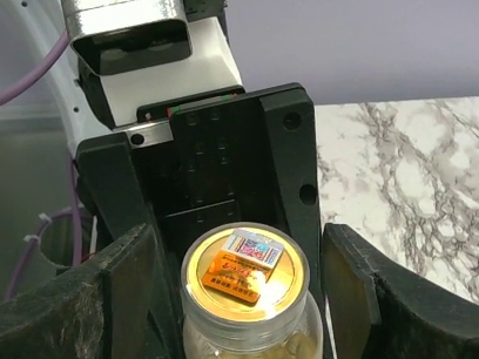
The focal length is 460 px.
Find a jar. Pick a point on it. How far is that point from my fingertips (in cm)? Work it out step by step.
Where the fingertips would meet: pixel (239, 231), depth ≈ 14.9 cm
Jar: pixel (251, 331), depth ≈ 13.4 cm
Ahead = object depth - fingertip depth = 13.4 - 14.9 = -1.5 cm
Right of the fingertips ≈ 0.4 cm
Down from the fingertips ≈ 2.7 cm
Total distance = √(ahead² + right² + down²) = √((-1.5)² + 0.4² + 2.7²) = 3.1 cm
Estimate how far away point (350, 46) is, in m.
0.773
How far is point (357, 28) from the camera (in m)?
0.754
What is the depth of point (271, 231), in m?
0.152
